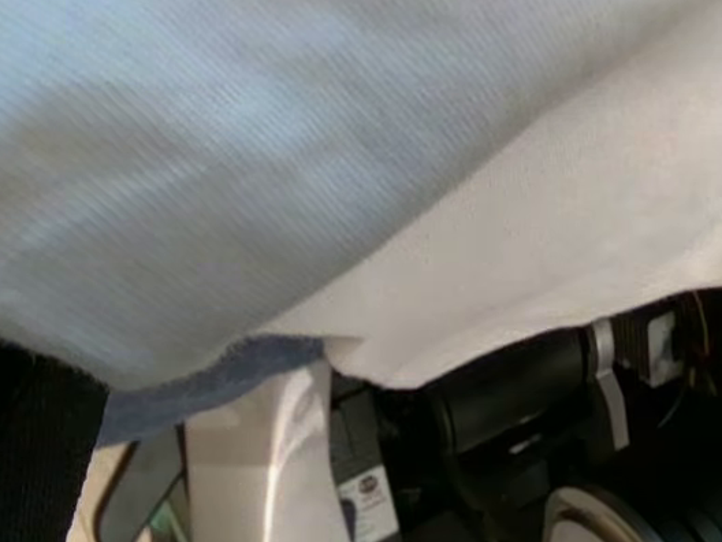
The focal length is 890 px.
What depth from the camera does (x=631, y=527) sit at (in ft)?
1.291

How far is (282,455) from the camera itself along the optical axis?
530 mm

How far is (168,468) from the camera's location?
53.8cm

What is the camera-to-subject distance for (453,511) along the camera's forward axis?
679 mm

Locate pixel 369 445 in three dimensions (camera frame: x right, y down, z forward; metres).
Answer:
(0.007, 0.118, 0.606)

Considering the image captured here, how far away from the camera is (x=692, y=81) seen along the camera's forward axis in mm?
125

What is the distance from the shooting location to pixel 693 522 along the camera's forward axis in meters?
0.388

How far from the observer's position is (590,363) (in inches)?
26.83

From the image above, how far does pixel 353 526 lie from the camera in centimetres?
61.7

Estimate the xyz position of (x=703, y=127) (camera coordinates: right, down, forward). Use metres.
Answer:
(0.054, -0.022, 0.135)

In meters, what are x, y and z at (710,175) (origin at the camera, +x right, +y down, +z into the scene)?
(0.059, -0.016, 0.146)

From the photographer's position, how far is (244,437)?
0.522 metres
